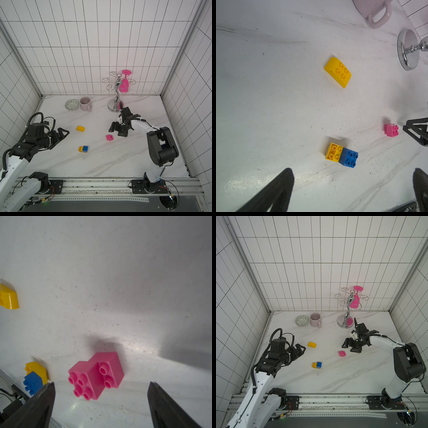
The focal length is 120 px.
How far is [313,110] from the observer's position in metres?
0.256

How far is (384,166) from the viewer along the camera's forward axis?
37.0cm

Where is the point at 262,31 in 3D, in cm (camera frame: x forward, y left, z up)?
(21.7, 8.9, 10.9)

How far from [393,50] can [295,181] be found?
467mm

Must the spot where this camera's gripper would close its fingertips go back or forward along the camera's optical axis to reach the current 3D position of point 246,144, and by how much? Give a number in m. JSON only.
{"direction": "forward", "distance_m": 0.118}

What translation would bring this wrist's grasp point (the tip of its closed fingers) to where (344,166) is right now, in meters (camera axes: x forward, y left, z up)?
(0.202, -0.036, -0.093)

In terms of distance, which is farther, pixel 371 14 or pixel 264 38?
pixel 371 14

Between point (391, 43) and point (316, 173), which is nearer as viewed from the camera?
point (316, 173)

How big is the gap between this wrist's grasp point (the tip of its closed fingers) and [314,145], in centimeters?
17.1

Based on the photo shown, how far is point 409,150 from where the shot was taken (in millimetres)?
455

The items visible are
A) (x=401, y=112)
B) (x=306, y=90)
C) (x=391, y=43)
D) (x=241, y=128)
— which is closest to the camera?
(x=241, y=128)

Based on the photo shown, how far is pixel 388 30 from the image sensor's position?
1.223 ft

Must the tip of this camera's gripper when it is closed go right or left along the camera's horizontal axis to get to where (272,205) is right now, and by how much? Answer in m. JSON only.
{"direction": "left", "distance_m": 0.053}

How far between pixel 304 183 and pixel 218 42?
24.7cm

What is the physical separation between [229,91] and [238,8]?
111mm

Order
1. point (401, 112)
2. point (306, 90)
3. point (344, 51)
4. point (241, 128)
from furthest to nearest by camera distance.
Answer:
point (401, 112) → point (344, 51) → point (306, 90) → point (241, 128)

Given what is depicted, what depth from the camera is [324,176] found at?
26.9cm

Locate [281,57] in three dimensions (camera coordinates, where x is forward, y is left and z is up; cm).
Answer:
(22.9, 6.6, 7.8)

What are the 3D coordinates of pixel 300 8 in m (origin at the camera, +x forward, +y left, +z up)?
(0.242, 0.037, 0.171)

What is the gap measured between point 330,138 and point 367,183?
0.194m

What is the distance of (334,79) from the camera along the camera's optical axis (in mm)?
275

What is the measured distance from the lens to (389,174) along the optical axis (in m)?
0.386

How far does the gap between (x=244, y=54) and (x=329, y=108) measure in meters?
0.163

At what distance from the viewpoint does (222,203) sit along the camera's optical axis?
0.200 m

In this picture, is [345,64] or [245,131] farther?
[345,64]

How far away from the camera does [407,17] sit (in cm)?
43.5

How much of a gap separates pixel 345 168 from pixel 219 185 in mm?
223
